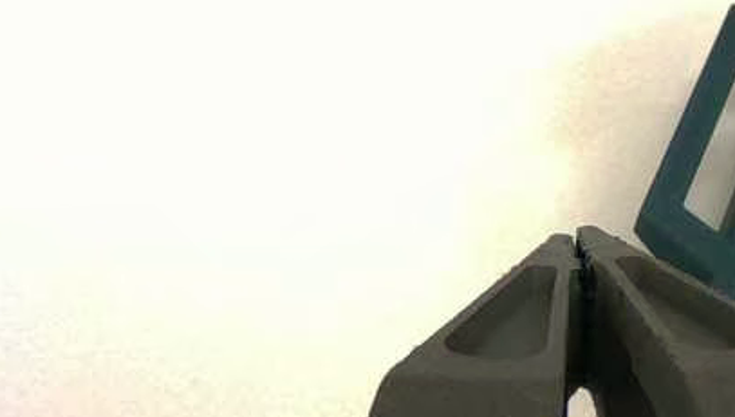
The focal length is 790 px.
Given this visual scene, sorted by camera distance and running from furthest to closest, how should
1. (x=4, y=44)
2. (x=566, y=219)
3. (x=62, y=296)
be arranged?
(x=4, y=44) > (x=62, y=296) > (x=566, y=219)

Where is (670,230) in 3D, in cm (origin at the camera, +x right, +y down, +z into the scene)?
(12.0, 0.9, 29.7)

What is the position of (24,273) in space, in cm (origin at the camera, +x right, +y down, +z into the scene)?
(-16.9, 3.1, 44.1)

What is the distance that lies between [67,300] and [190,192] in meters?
0.077

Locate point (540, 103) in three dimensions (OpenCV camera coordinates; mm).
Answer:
(96, -58, 424)

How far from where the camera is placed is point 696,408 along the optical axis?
0.074m

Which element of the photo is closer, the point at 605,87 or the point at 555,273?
the point at 555,273

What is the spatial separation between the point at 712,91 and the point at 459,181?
0.476 ft

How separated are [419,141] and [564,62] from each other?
95 millimetres

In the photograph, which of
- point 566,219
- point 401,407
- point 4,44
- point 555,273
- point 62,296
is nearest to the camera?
point 401,407

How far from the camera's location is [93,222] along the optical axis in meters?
0.444

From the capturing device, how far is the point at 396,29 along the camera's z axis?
45.9cm

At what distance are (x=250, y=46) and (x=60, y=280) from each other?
159 mm

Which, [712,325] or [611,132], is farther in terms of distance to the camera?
[611,132]

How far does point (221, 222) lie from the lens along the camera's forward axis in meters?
0.431

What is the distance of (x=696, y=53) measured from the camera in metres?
0.418

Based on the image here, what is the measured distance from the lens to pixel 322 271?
41.1 cm

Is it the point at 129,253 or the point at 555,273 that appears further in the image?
the point at 129,253

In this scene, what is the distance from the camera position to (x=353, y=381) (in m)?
0.388

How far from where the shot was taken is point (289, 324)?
1.326ft

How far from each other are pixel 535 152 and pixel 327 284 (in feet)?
0.417

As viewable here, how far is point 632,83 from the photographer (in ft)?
1.372

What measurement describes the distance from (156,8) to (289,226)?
0.172m
